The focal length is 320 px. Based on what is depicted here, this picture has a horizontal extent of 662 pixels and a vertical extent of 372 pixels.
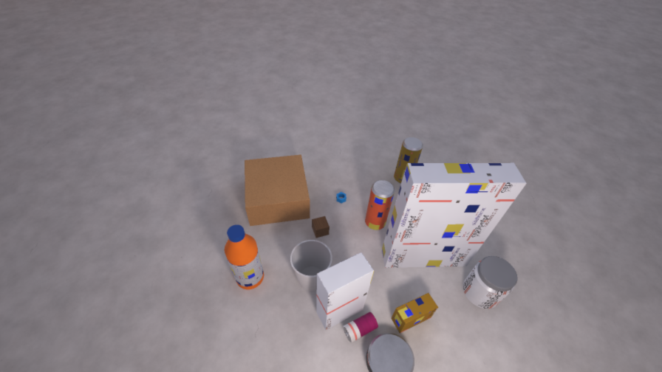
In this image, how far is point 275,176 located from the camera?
0.815m

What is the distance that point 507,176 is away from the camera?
0.544m

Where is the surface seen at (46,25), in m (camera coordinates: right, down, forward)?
(-1.346, -0.760, 1.520)

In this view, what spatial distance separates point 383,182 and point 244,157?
0.452 metres

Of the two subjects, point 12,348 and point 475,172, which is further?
point 12,348

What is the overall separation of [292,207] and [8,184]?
2.553 ft

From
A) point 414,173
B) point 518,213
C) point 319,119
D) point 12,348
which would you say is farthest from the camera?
point 319,119

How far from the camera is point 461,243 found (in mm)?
670

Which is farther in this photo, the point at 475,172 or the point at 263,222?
the point at 263,222

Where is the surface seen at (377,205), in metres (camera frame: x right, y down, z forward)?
(0.107, 0.045, 0.732)

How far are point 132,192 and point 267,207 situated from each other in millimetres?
396

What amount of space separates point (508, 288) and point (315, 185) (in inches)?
20.37

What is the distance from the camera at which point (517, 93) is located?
1270 mm

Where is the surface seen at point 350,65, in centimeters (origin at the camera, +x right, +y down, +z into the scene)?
(8.3, -51.5, 137.2)

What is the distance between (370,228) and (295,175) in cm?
23.1

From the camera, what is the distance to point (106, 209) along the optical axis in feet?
2.687

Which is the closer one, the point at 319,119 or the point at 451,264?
the point at 451,264

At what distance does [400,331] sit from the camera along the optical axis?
63.6cm

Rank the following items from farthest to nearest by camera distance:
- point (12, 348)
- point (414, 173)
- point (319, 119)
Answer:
point (319, 119), point (12, 348), point (414, 173)

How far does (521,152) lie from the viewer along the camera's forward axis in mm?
1030

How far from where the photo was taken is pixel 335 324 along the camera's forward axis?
2.118 feet

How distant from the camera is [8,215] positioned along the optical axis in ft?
2.607

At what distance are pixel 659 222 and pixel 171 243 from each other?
1258 millimetres
